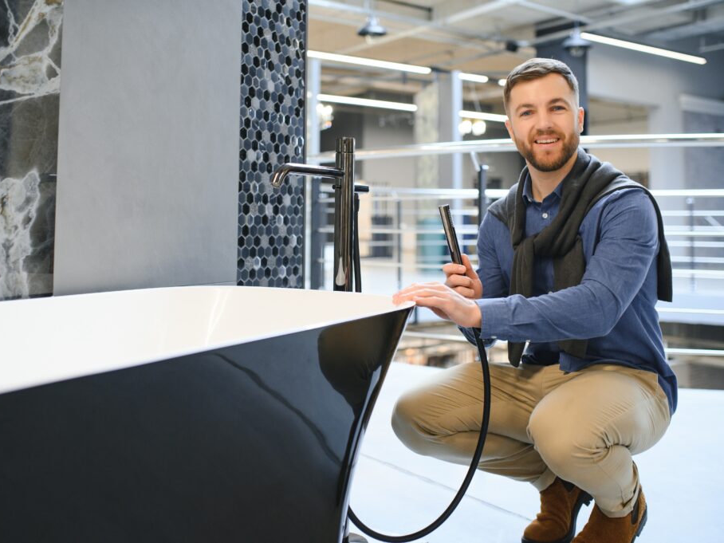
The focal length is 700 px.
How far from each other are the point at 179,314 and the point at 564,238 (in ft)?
2.82

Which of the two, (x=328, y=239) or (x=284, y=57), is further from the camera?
(x=328, y=239)

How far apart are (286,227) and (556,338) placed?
42.2 inches

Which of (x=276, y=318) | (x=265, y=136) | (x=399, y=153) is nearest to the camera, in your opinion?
(x=276, y=318)

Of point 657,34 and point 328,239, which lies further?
point 328,239

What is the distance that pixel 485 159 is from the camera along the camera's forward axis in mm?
15411

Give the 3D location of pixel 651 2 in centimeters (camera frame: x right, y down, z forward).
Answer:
(331, -308, 805)

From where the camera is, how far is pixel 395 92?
1373cm

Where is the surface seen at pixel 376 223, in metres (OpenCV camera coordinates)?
(0.25, -0.83, 12.03)

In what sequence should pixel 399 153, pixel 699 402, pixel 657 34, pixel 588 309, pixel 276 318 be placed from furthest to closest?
pixel 657 34 > pixel 399 153 > pixel 699 402 > pixel 276 318 > pixel 588 309

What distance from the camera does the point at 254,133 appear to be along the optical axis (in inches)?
78.7

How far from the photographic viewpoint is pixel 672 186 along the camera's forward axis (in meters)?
10.4

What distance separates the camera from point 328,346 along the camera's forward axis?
101cm

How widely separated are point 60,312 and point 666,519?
1407mm

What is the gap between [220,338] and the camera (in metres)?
1.59

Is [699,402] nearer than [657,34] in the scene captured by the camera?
Yes

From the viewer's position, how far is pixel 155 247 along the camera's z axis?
1680mm

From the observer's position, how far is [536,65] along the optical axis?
1485mm

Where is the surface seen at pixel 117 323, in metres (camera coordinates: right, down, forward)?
(-0.52, 0.11, 1.47)

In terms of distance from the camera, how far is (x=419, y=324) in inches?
246

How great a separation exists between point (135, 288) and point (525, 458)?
966 mm

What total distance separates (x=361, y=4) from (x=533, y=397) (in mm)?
7383

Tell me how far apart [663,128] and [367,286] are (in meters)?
6.38
